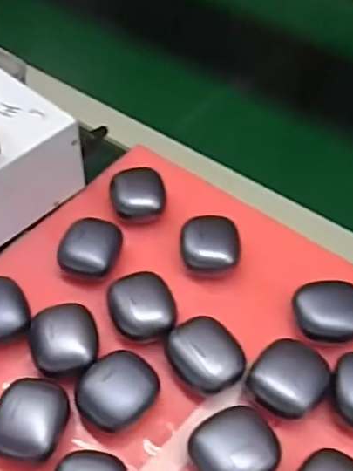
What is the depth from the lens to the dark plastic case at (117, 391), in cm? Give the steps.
Edges: (144, 361), (87, 420)
Real span parallel to the image plane ≈ 5.8 cm
Span in pixels = √((144 − 87)² + (420 − 361)²) = 82 px
Focal length ≈ 590 px
Depth = focal length × real span ÷ span in pixels = 590 × 5.8 ÷ 82 = 41.7 cm
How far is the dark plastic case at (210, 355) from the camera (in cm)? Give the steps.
Edges: (182, 322), (227, 387)
Real span parallel to the image plane ≈ 5.8 cm
Span in pixels = √((227 − 182)² + (387 − 322)²) = 79 px
Depth = focal length × real span ÷ span in pixels = 590 × 5.8 ÷ 79 = 43.3 cm
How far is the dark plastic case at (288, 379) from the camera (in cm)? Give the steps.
Edges: (259, 355), (321, 400)
Real span parallel to the image plane ≈ 5.5 cm
Span in pixels = √((321 − 259)² + (400 − 355)²) = 77 px
Depth = focal length × real span ÷ span in pixels = 590 × 5.5 ÷ 77 = 42.1 cm
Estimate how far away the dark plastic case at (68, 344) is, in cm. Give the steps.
Edges: (62, 304), (61, 375)
Real span parallel to the image plane ≈ 5.4 cm
Span in pixels = √((62 − 61)² + (375 − 304)²) = 71 px
Depth = focal length × real span ÷ span in pixels = 590 × 5.4 ÷ 71 = 44.9 cm
